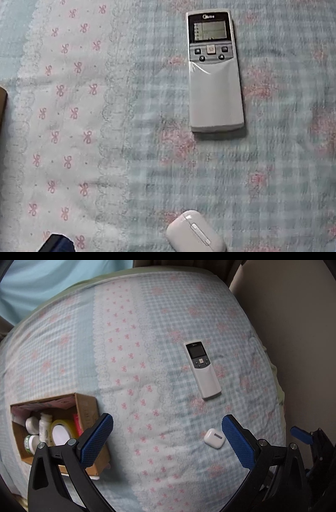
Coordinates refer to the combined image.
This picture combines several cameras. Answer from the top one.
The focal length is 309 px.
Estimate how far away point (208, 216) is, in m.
0.310
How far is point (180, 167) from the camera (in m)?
0.324
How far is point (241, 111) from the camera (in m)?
0.318
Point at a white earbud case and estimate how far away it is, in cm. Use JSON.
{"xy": [196, 246], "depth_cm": 29.0}
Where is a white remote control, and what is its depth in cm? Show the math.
Location: (215, 70)
Edges: (188, 74), (238, 71)
Apparent size = √((238 - 188)² + (74 - 71)²) = 50 px
Actual size ≈ 5.5 cm
Depth = focal length · actual size / apparent size = 309 · 5.5 / 50 = 34.0 cm
